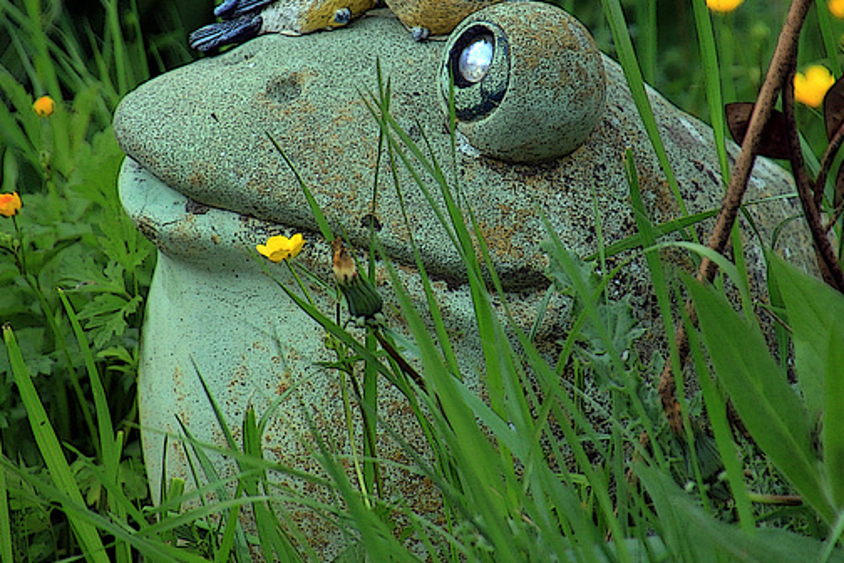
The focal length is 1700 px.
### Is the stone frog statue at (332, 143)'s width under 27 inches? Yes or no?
Yes.

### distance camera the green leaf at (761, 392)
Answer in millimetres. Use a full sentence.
Measured from the camera, the green leaf at (761, 392) is 659 millimetres away.

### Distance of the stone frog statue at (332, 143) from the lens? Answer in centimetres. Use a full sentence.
The camera sees the stone frog statue at (332, 143) at a depth of 87.6 centimetres.

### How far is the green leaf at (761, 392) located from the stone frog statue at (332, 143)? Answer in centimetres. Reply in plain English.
Straight-line distance, the green leaf at (761, 392) to the stone frog statue at (332, 143): 29.3 centimetres.

